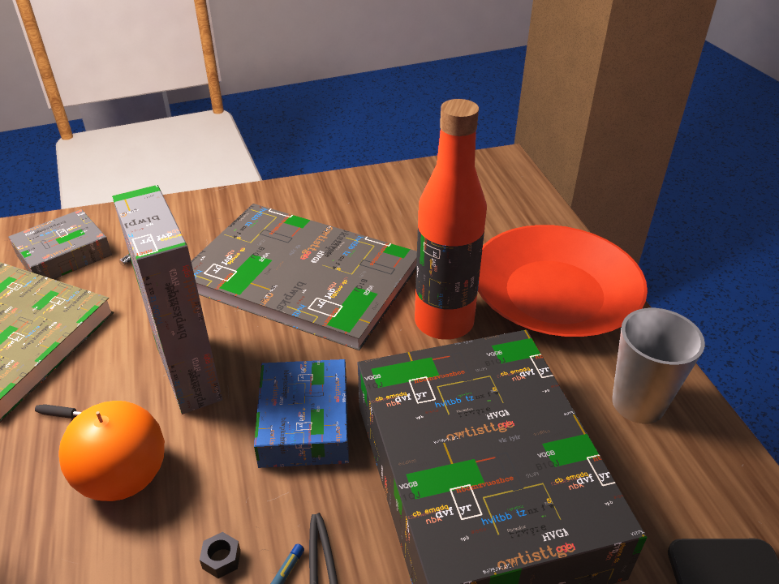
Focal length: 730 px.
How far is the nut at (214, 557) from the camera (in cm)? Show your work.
Real span ≈ 2.9 cm
Edge pixels: (201, 564), (239, 546)
Apparent span = √((239 − 201)² + (564 − 546)²) = 42 px
Depth = focal length × real span ÷ apparent span = 730 × 2.9 ÷ 42 = 50.4 cm
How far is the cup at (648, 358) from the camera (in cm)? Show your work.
Real span ≈ 9.9 cm
Edge pixels: (616, 410), (677, 313)
Apparent span = √((677 − 616)² + (410 − 313)²) = 115 px
Depth = focal length × real span ÷ apparent span = 730 × 9.9 ÷ 115 = 62.8 cm
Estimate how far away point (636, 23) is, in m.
1.414
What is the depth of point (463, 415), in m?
0.562
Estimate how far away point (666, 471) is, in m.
0.595
